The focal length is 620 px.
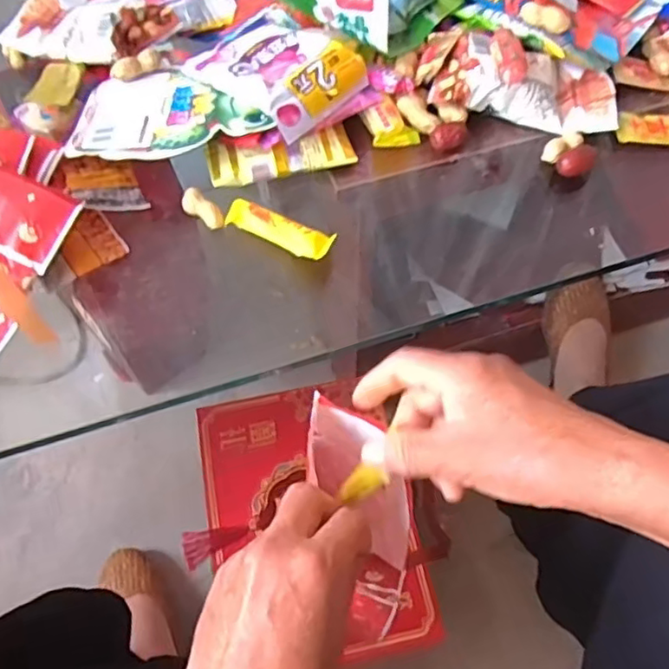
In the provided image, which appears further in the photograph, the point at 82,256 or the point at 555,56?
the point at 555,56

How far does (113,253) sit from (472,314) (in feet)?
1.703

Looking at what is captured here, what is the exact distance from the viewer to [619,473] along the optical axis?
0.257 m

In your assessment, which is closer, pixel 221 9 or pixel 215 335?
pixel 221 9

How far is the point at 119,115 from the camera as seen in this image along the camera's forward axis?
17.61 inches

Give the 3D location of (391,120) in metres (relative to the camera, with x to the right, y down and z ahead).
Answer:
(0.042, -0.158, 0.458)

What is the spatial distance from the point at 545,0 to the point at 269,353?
58.0 cm

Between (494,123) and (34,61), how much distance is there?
380mm

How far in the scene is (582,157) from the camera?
0.443 m

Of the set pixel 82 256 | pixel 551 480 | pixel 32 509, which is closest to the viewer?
pixel 551 480

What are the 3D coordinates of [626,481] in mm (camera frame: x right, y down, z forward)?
(120, 60, 256)

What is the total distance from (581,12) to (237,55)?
0.910ft

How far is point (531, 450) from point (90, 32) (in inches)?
17.75

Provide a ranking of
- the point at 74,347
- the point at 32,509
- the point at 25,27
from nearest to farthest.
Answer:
the point at 25,27 → the point at 32,509 → the point at 74,347

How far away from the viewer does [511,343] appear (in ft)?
2.693

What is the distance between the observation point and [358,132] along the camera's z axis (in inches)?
18.63

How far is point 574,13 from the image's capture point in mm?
500

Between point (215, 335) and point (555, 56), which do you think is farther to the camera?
point (215, 335)

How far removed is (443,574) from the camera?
732 mm

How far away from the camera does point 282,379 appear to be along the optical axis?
35.76 inches

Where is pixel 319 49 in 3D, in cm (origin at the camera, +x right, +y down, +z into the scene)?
(-1.1, -20.6, 45.0)

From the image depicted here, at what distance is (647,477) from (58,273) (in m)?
0.354

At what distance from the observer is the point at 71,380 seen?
0.925 metres
